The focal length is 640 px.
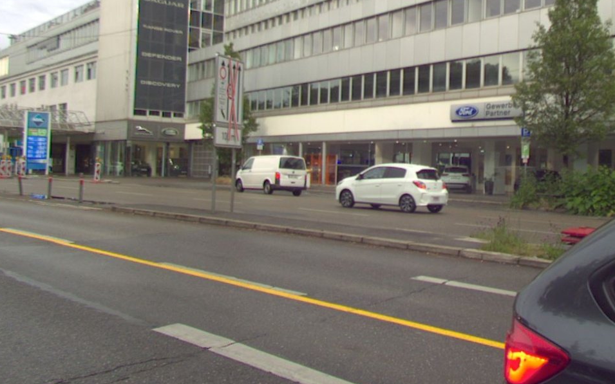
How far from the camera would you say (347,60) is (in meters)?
41.4

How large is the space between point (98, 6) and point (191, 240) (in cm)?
6238

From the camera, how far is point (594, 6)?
24.1 m

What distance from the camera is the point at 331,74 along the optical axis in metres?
42.9

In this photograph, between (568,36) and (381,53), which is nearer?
(568,36)

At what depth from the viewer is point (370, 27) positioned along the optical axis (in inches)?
1650

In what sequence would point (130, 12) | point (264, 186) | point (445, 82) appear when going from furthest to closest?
point (130, 12) → point (445, 82) → point (264, 186)

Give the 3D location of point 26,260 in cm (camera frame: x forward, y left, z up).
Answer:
(960, 388, -90)

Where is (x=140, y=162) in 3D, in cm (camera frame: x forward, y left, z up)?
(7335, 1811, 327)

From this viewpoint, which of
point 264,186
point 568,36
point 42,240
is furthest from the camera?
point 264,186

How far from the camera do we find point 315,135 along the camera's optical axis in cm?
4437

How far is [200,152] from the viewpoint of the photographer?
61.8 metres

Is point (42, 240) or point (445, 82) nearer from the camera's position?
point (42, 240)

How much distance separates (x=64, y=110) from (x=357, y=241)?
71010mm

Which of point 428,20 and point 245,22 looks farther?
point 245,22

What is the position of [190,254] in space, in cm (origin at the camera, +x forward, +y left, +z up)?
(1008, 174, -90)

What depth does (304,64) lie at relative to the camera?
150 feet

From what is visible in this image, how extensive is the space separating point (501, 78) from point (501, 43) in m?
1.67

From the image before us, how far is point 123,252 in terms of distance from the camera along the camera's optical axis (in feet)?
34.3

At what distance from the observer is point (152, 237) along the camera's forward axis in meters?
12.4

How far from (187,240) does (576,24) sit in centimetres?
1841

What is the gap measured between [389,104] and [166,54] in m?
31.2

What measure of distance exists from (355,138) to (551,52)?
717 inches
